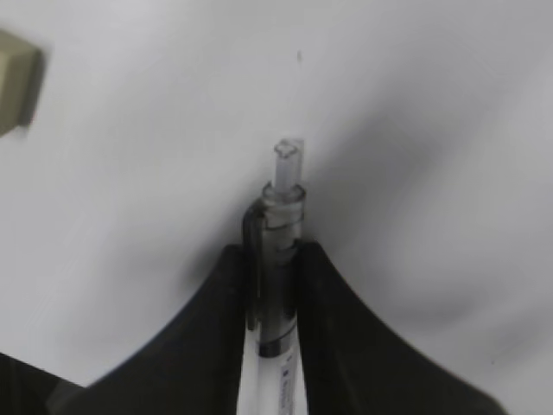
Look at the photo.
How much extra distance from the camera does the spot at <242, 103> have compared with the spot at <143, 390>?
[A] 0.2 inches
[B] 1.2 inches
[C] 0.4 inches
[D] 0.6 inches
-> B
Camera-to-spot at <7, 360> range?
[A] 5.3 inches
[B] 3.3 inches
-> A
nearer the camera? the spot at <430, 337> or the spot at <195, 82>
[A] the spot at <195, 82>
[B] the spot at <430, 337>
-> A
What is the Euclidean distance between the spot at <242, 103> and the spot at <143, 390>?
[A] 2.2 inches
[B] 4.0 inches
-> A
